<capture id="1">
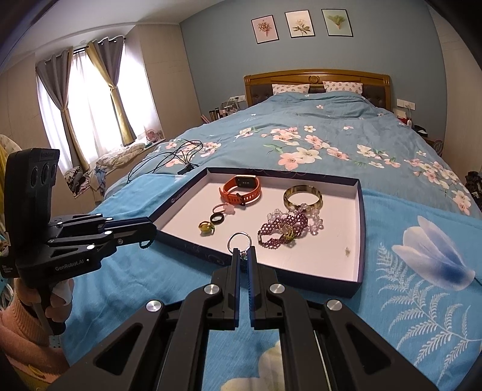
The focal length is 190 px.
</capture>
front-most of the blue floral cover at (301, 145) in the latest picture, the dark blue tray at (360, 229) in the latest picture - The dark blue tray.
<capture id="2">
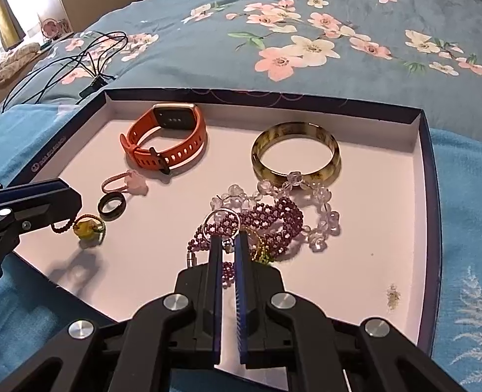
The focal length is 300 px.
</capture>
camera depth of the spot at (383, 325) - 0.07 meters.
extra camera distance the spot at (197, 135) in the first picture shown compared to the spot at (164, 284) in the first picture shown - 0.95 meters.
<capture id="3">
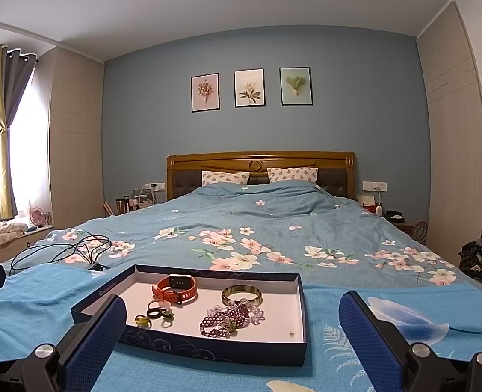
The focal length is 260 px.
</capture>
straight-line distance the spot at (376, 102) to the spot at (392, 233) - 1.67 meters.
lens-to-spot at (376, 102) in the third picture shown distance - 2.17 meters.
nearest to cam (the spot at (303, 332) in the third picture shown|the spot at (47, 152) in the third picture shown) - The spot at (303, 332) in the third picture shown.
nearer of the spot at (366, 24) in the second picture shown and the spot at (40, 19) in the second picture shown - The spot at (366, 24) in the second picture shown.
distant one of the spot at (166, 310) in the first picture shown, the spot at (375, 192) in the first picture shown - The spot at (375, 192) in the first picture shown.
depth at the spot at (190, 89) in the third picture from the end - 2.39 meters.
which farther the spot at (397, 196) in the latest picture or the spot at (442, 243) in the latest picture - The spot at (397, 196) in the latest picture.
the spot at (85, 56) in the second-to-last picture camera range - 0.78 meters.
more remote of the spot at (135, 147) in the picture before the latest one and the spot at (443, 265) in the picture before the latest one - The spot at (135, 147) in the picture before the latest one.
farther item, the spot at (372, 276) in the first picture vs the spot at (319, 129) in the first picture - The spot at (319, 129) in the first picture.
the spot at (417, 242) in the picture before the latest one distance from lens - 0.15 meters.
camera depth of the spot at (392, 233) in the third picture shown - 1.05 meters.
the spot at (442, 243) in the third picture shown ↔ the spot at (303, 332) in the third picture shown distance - 2.37 meters.
